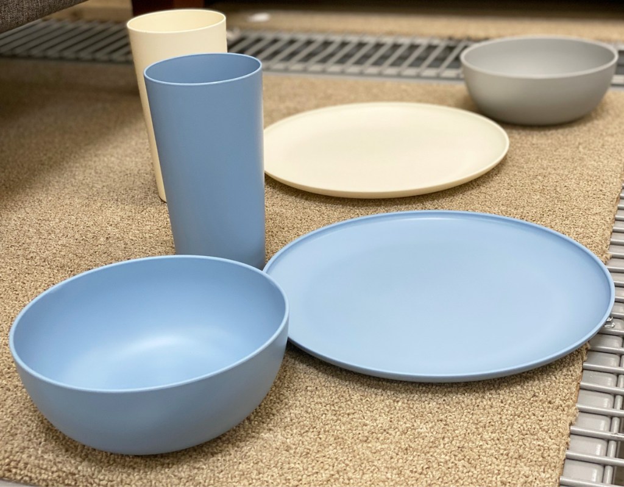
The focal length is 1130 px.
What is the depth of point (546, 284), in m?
0.89
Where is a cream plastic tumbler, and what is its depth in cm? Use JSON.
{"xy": [172, 44], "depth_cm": 99.4}
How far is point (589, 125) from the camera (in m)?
1.27
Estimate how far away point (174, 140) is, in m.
0.87
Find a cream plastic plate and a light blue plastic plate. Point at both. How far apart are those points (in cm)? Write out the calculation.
Cream plastic plate: pixel (382, 149), depth ≈ 117.3 cm
Light blue plastic plate: pixel (442, 296), depth ≈ 88.3 cm
Offset in the image plane ≈ 14.2 cm
Depth offset = 117.3 - 88.3 = 29.0 cm
Distance = √(offset in the image plane² + depth offset²) = √(14.2² + 29.0²) = 32.3 cm
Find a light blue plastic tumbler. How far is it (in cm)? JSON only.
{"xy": [211, 152], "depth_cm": 87.1}
